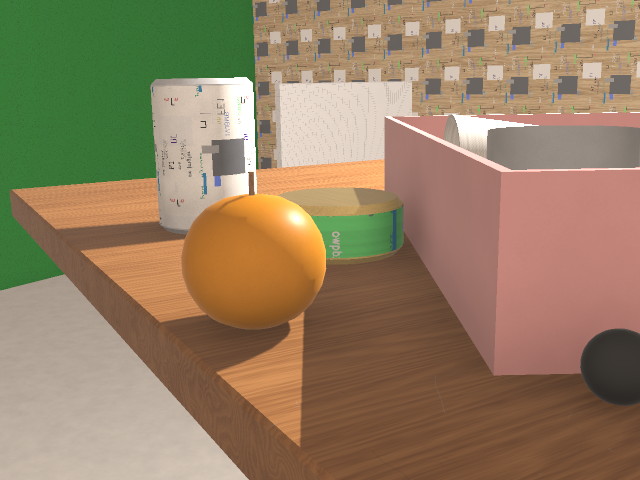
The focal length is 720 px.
[INFO] depth of point (264, 163): 205.9 inches.
[INFO] the can at (354, 222) range from camera: 16.5 inches.
[INFO] camera-nearest of point (409, 362) and the ball at (613, 366): The ball at (613, 366).
[INFO] camera range to point (224, 242): 11.4 inches.
[INFO] real distance point (366, 221) to point (264, 163): 191.3 inches.
